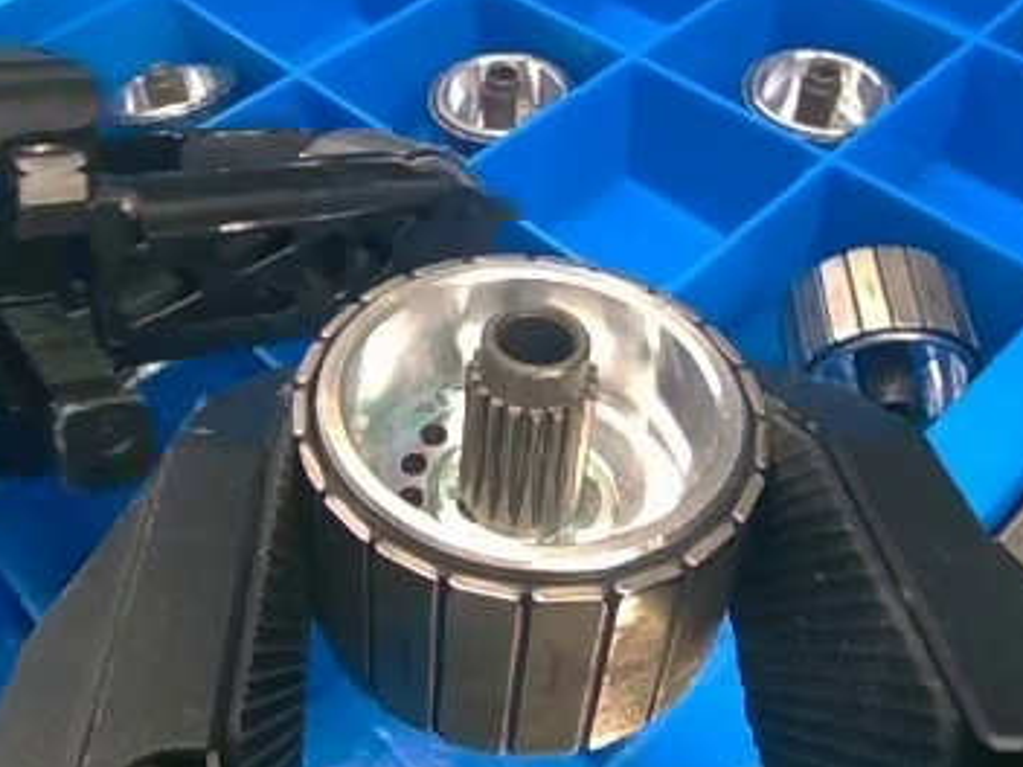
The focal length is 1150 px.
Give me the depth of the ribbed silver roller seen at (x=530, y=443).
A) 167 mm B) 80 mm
B) 80 mm
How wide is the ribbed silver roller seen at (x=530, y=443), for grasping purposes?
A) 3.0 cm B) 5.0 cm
A) 3.0 cm
